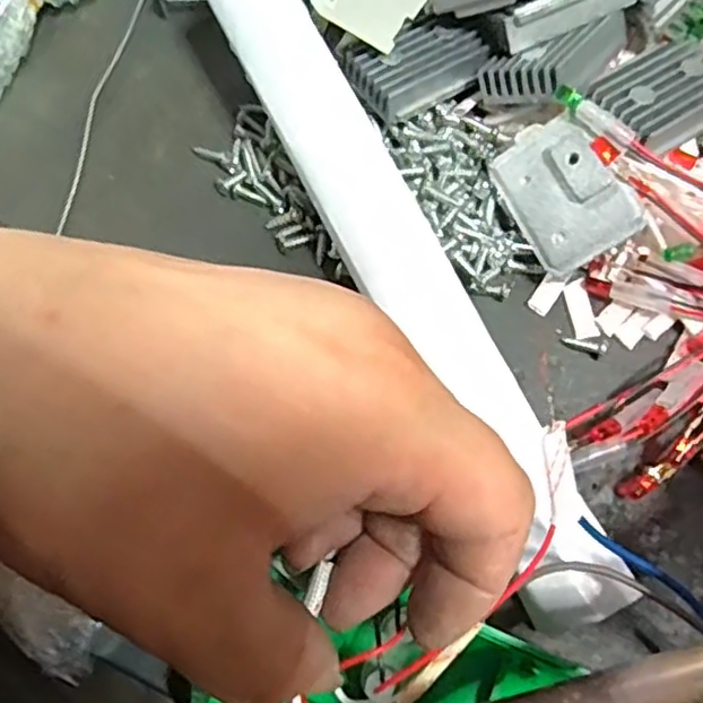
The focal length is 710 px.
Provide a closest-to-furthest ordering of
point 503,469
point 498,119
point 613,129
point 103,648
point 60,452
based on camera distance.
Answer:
point 60,452, point 503,469, point 103,648, point 613,129, point 498,119

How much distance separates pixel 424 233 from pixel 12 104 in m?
0.164

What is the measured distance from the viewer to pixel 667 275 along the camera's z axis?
0.218 m

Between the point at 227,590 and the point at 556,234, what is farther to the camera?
the point at 556,234

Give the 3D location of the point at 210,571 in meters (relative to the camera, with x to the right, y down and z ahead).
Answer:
(-0.023, 0.036, 0.116)

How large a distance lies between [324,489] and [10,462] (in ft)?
0.160

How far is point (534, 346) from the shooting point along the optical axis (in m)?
0.226

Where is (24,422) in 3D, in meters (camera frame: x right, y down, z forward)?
(-0.049, 0.011, 0.105)

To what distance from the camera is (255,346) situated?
0.116 m

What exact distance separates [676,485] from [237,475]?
0.498 feet

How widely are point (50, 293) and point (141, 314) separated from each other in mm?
15

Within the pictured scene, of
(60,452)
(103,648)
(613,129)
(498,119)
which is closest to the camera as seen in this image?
(60,452)

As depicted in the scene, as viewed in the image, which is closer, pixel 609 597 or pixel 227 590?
pixel 227 590

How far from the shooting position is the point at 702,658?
5.35 inches

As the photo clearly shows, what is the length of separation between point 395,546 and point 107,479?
76mm

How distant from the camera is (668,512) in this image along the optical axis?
8.19 inches

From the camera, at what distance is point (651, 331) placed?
225 millimetres

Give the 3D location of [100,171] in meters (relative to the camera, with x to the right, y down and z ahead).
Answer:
(-0.089, -0.063, 0.250)

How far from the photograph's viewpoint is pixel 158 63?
267mm

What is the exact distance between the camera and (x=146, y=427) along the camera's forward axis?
0.109m

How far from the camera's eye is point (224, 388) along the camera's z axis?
11.2cm

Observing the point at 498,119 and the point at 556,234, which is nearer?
the point at 556,234

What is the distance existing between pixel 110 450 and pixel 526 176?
166mm
